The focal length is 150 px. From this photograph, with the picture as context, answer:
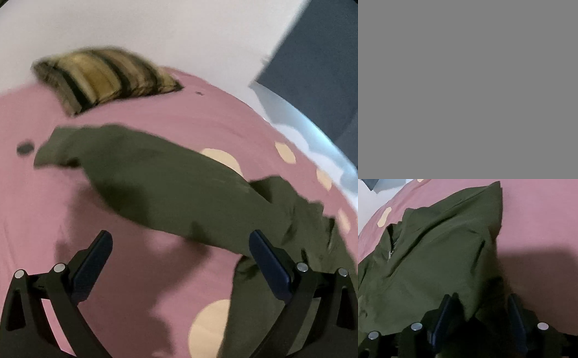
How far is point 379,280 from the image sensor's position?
29.4 centimetres

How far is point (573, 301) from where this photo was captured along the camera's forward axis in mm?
95

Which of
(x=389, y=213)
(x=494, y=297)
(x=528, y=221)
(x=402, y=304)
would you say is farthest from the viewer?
(x=389, y=213)

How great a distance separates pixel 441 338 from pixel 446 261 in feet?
0.336

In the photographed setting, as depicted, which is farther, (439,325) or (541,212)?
(541,212)

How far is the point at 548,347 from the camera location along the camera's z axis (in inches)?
2.20

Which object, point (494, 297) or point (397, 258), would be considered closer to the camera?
point (494, 297)

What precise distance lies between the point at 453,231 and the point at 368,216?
1.123 meters

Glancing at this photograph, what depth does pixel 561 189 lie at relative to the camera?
0.142 metres

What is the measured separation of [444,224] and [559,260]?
15.4 cm

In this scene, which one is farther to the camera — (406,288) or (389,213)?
(389,213)

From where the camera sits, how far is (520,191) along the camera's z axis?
0.180 m

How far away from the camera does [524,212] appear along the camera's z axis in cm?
16.0

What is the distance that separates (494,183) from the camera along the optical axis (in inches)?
7.44

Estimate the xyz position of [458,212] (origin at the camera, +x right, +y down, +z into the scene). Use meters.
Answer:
(-0.015, -0.078, 0.203)

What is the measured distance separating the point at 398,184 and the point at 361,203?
0.367 meters

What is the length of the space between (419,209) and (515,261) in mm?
246

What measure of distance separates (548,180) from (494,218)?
0.097 meters

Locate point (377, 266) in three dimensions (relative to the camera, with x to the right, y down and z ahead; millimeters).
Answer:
(-235, -3, 346)

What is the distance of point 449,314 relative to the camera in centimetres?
10.3

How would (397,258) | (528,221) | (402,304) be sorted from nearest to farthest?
(528,221)
(402,304)
(397,258)

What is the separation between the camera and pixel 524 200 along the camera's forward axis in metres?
0.169

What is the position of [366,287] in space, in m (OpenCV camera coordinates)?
(-0.271, 0.053, 0.336)
